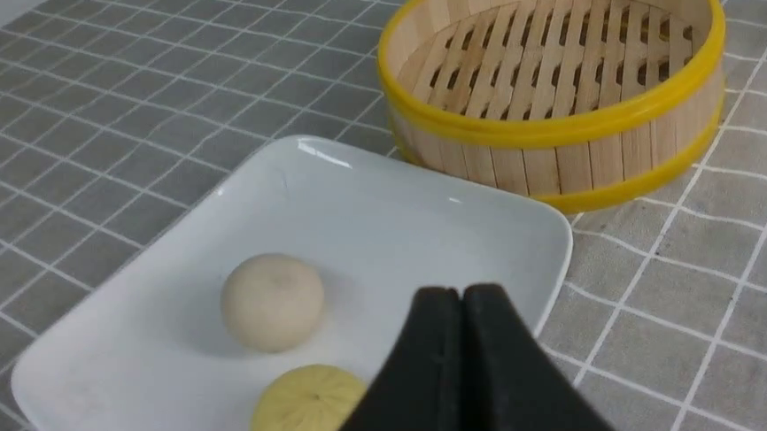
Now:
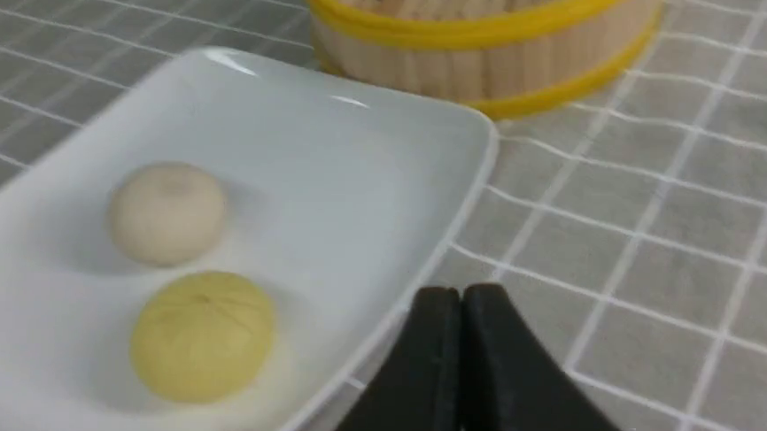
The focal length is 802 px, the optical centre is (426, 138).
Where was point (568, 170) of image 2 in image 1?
[643, 268]
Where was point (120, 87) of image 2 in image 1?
[220, 169]
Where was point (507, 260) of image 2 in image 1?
[587, 360]
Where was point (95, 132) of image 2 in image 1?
[201, 221]
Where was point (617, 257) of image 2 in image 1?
[695, 363]
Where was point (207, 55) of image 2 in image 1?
[299, 145]
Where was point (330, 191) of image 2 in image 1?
[418, 283]
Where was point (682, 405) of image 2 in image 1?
out of view
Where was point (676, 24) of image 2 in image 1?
[739, 116]
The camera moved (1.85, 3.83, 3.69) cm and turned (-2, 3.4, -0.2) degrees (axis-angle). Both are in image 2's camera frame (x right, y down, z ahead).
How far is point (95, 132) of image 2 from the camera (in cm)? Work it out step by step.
In image 1: (201, 221)
Lens distortion: small
Without the rotation = (201, 221) rotated by (2, -3.4, 0.2) degrees = (149, 193)
Disparity in y = 193 - 132 = 61 px
Pixels from centre = 193 - 138 = 55 px
Depth = (focal length * move down - pixels from centre * move ahead) / disparity = (802 * 3.83 - 55 * 3.69) / 61 = (3071.66 - 202.95) / 61 = 2868.71 / 61 = 47.0 cm
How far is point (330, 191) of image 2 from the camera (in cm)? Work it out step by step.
In image 1: (418, 283)
Lens distortion: small
Without the rotation = (418, 283) rotated by (2, -3.4, 0.2) degrees = (370, 254)
Disparity in y = 254 - 191 = 63 px
Pixels from centre = 254 - 138 = 116 px
Depth = (focal length * move down - pixels from centre * move ahead) / disparity = (802 * 3.83 - 116 * 3.69) / 63 = (3071.66 - 428.04) / 63 = 2643.62 / 63 = 42.0 cm
